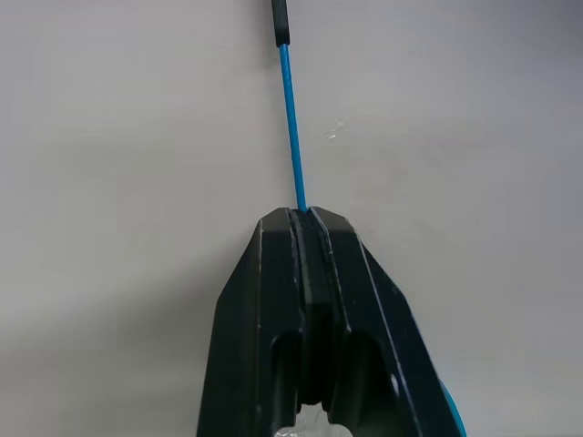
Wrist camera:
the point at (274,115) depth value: 0.101 meters
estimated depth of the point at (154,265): 0.106 meters
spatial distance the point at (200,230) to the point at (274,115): 0.039 meters
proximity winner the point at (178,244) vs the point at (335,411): the point at (335,411)
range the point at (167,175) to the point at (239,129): 0.025 meters
